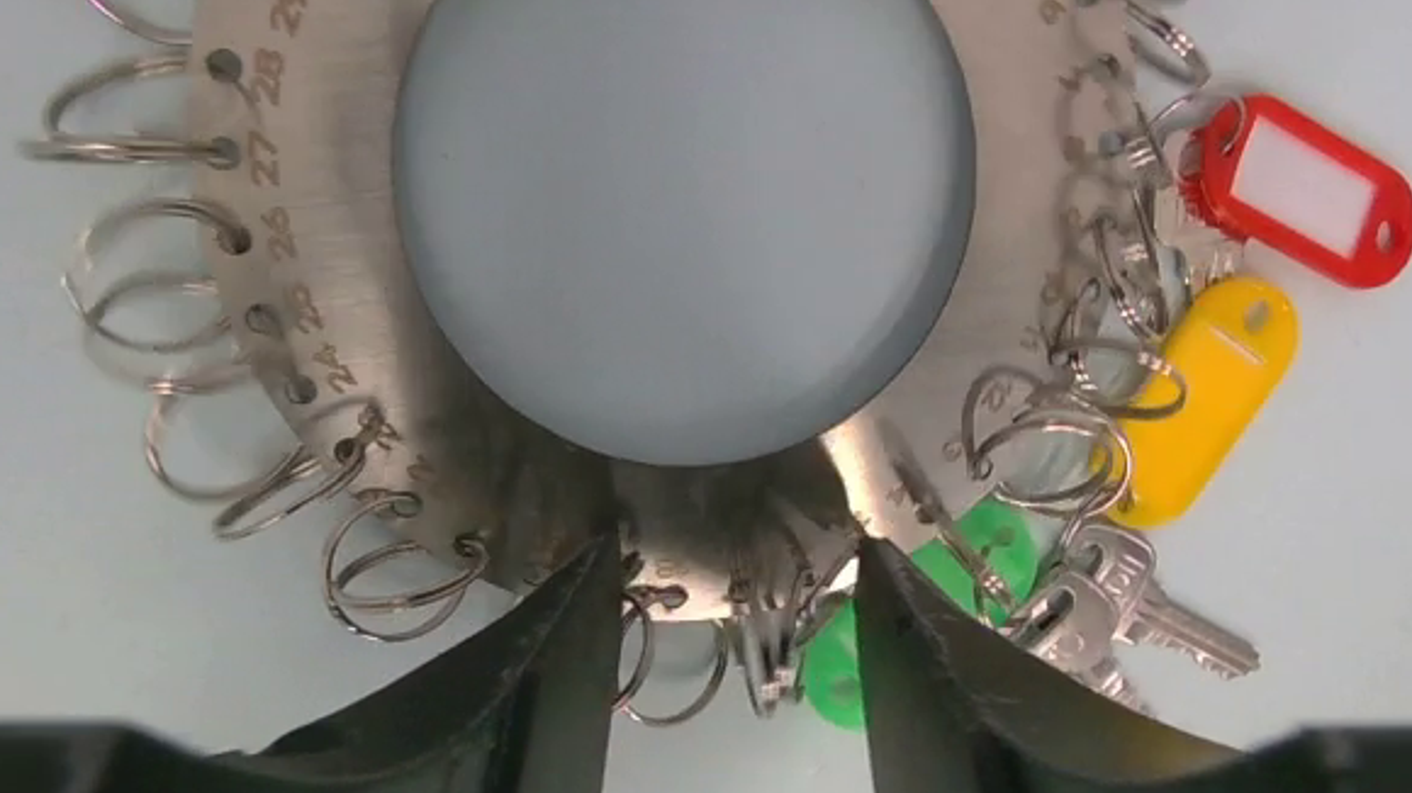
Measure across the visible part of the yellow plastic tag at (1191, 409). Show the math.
Real span ≈ 4.7 cm
Endpoints: (1119, 519), (1274, 286)
Span in pixels = √((1274 − 1119)² + (519 − 286)²) = 280 px
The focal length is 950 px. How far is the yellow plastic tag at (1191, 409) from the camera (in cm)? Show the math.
Distance from the camera = focal length × real span ÷ span in pixels = 950 × 4.7 ÷ 280 = 15.9 cm
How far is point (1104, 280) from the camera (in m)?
0.15
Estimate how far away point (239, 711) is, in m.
0.15
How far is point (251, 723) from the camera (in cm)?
15.1
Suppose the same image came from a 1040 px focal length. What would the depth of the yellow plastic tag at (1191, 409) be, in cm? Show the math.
Distance from the camera = focal length × real span ÷ span in pixels = 1040 × 4.7 ÷ 280 = 17.5 cm
